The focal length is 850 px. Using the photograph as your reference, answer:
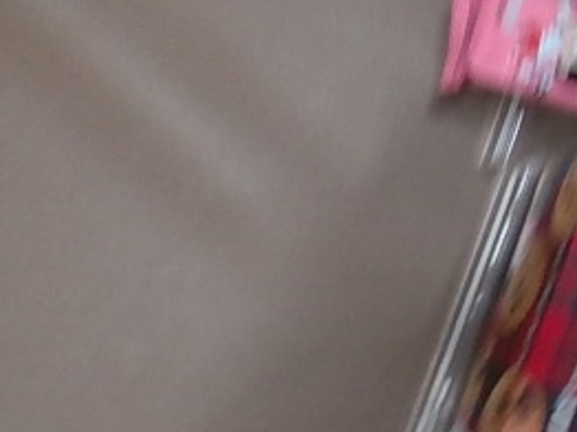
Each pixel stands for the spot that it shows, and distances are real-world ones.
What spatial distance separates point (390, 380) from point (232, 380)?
0.091 metres

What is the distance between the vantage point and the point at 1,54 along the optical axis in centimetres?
49.5

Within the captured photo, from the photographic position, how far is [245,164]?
1.604 ft

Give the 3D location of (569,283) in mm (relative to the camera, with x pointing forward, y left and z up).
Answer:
(370, -119, -29)

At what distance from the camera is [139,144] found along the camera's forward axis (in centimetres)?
49.1

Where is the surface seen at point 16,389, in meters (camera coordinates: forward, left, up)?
(0.492, 0.164, -0.104)

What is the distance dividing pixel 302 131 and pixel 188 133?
65 millimetres

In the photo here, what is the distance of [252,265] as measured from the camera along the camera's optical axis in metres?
0.488

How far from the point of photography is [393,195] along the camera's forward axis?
19.10 inches

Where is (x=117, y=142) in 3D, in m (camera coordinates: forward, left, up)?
(0.492, 0.099, 0.042)

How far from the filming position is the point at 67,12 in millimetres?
494

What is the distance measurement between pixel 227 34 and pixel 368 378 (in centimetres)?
21.0

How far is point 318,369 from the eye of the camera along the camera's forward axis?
485mm

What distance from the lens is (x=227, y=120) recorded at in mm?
490

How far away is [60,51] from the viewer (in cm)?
49.4

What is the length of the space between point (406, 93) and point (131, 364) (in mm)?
220

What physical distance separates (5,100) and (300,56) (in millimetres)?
173

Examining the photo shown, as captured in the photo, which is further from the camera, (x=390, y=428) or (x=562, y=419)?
(x=390, y=428)

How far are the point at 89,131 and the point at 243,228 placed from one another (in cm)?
10.6
